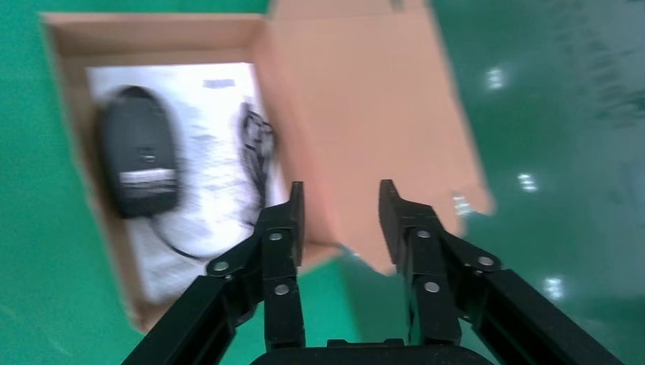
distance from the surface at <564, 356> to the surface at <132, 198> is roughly 299 millimetres
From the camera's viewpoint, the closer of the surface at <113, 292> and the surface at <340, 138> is the surface at <113, 292>.
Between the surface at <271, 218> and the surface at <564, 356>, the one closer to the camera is the surface at <564, 356>.
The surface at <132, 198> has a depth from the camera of 284 millimetres.
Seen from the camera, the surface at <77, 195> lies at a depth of 274 millimetres.
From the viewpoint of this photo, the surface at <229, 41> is 349 millimetres away.
